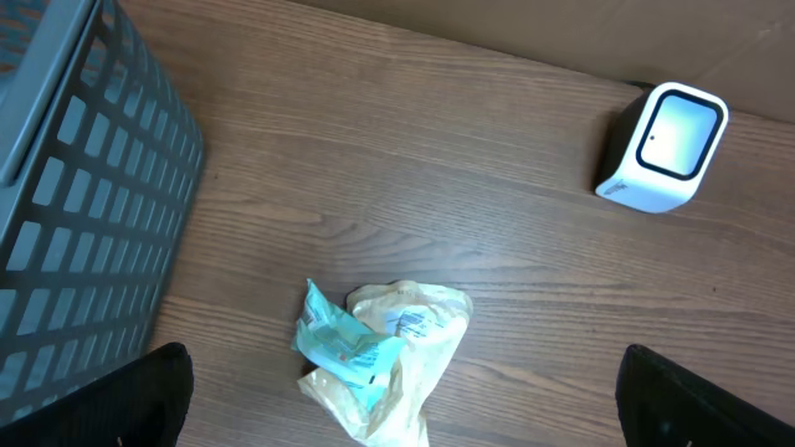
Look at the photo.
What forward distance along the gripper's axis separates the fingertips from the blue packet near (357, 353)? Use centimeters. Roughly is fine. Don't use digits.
twenty-one centimetres

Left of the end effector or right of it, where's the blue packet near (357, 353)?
left

